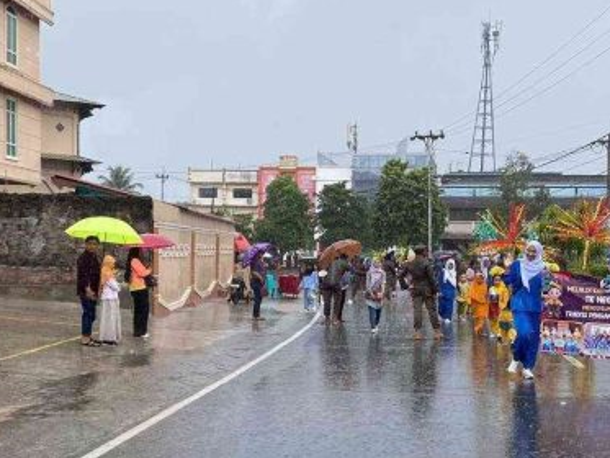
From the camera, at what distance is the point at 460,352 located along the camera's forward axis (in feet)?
50.2

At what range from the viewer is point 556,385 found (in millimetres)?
11143

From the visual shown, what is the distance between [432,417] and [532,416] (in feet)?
3.21

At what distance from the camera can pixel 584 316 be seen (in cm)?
1260

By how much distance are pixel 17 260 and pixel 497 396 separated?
55.9 feet

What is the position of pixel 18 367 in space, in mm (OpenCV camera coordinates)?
(-3854, 1861, 12611)

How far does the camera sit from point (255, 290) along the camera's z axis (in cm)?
2350

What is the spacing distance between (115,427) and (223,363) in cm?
511

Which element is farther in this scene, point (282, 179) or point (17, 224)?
point (282, 179)

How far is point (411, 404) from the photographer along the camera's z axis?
9.76 m

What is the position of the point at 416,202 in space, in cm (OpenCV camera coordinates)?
(723, -174, 6143)

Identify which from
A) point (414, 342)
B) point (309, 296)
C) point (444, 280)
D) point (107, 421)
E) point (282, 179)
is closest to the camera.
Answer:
point (107, 421)

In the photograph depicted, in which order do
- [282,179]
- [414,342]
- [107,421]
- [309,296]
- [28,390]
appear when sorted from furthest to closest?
[282,179] → [309,296] → [414,342] → [28,390] → [107,421]

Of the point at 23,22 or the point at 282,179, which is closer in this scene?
the point at 23,22

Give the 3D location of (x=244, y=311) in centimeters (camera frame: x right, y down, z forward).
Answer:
(-167, 229, 2597)

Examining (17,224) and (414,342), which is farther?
(17,224)

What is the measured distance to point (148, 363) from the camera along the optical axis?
44.4 feet

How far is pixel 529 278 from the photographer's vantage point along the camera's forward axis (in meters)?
11.7

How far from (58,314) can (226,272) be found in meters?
15.7

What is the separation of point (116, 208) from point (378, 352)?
35.6 feet

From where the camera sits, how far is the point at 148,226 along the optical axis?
23.7 m

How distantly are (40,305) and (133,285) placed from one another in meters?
6.45

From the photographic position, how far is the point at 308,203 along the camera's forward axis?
7390 centimetres
